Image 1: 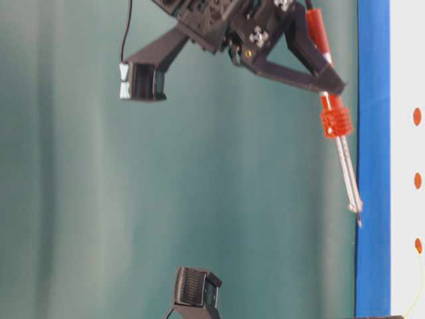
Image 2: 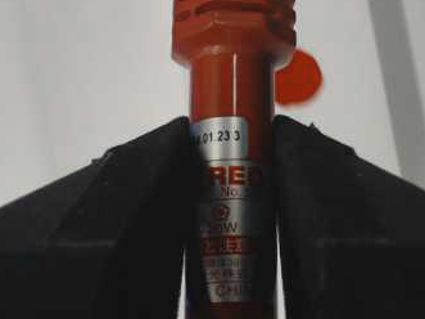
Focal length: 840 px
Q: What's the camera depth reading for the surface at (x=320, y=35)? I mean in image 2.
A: I'd estimate 24.9 cm.
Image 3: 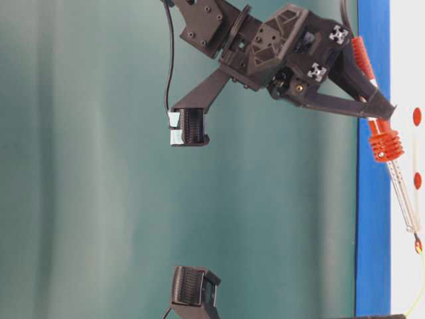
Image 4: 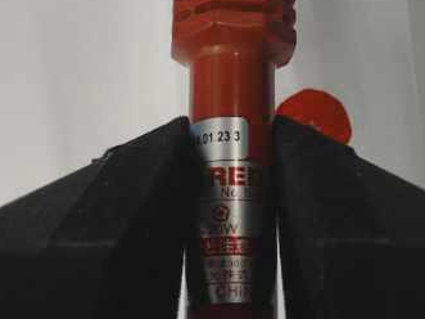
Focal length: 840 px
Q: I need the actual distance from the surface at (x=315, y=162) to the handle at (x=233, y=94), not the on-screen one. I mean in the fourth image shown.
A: That's roughly 3.9 cm.
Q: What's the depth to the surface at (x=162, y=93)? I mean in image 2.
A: 27.1 cm, roughly.
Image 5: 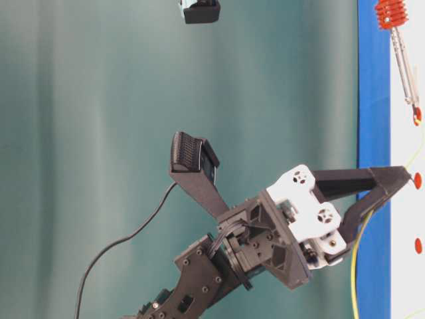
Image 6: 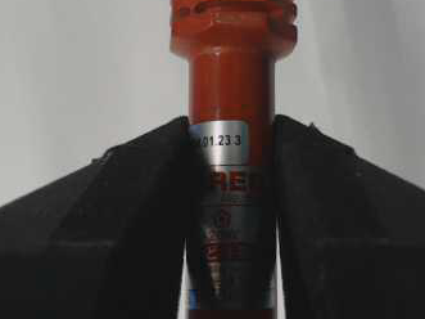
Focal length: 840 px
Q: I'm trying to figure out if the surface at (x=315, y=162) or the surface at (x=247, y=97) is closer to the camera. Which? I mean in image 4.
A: Pretty sure it's the surface at (x=315, y=162).
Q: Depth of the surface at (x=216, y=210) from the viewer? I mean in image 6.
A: The surface at (x=216, y=210) sits about 14.6 cm away.
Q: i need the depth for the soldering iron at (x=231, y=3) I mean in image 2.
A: 15.3 cm or so.
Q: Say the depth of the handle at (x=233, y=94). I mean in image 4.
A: It's 15.2 cm away.
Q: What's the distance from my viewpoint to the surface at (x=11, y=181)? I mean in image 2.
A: I'd estimate 27.2 cm.
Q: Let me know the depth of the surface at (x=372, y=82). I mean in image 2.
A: I'd estimate 24.9 cm.
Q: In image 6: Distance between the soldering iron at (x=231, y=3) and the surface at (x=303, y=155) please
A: That's roughly 4.1 cm.
